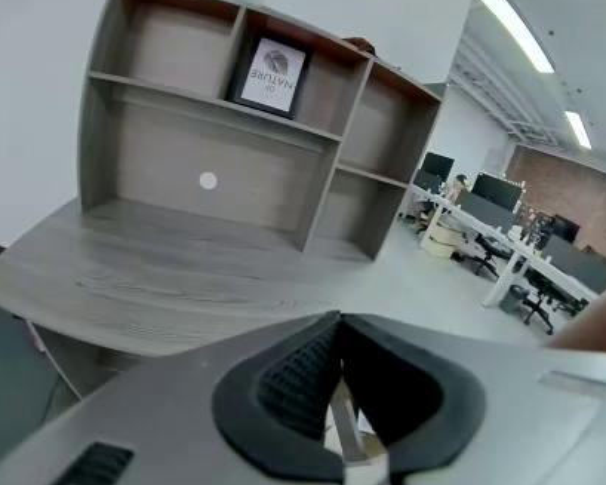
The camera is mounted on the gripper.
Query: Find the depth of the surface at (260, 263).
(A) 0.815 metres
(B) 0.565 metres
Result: (B)
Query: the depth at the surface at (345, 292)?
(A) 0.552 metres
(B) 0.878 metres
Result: (A)
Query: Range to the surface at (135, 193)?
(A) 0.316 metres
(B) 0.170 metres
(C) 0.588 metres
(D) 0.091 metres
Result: (C)
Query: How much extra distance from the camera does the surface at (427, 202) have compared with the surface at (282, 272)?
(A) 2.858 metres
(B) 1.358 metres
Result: (A)
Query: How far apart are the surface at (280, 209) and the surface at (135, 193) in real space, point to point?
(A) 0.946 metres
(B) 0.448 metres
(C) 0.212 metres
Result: (B)
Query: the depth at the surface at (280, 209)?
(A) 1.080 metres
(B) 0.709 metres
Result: (B)
